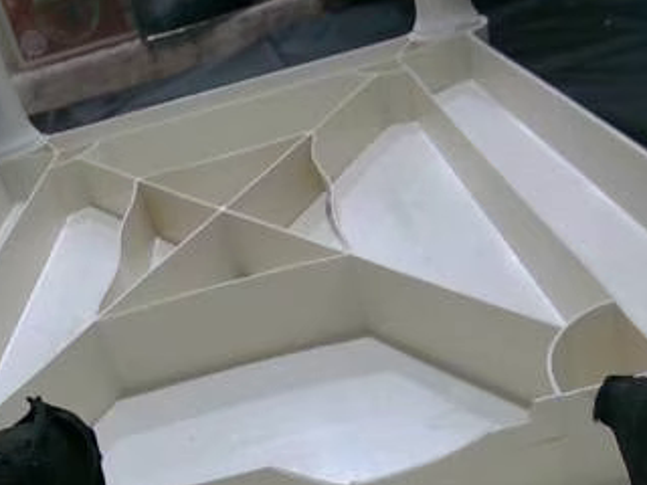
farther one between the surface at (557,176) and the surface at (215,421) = The surface at (557,176)
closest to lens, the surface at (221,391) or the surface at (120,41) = The surface at (221,391)
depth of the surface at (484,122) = 18.1 inches
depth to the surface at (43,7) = 42.1 inches
